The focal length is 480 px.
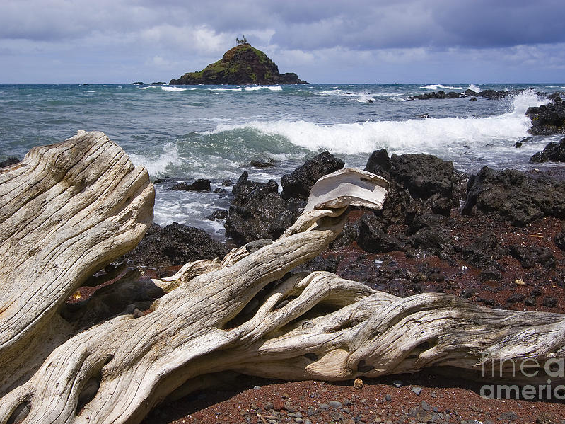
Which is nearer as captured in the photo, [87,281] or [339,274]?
[87,281]

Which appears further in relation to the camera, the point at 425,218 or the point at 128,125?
the point at 128,125

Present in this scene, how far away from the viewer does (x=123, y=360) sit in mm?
3558

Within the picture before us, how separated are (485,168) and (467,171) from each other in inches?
191

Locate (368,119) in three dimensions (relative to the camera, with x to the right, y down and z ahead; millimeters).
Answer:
(5395, -5788, 29710)

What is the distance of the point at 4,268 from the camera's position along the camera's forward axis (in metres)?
3.76

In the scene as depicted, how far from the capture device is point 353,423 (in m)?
3.54

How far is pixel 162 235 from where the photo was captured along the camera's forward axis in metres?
8.15

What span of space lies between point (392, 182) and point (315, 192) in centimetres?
562

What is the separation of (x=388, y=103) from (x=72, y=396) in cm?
4735

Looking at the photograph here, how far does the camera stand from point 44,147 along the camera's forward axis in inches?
159

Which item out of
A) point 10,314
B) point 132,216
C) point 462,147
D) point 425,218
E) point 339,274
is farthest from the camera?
point 462,147

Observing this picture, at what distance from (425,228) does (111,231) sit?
5.68 m

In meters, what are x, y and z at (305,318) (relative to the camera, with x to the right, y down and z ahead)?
(0.22, 1.01, 4.53)

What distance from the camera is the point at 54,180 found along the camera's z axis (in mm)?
4012

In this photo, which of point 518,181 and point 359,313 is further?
point 518,181

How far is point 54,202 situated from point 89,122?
22.2m

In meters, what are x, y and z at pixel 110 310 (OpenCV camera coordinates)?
(-1.54, 0.88, 4.31)

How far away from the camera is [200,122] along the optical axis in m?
26.5

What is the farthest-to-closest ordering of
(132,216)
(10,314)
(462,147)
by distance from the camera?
(462,147), (132,216), (10,314)

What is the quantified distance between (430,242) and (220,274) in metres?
4.65

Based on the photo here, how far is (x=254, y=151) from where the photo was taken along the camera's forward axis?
18.3m

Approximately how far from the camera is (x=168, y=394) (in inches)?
149
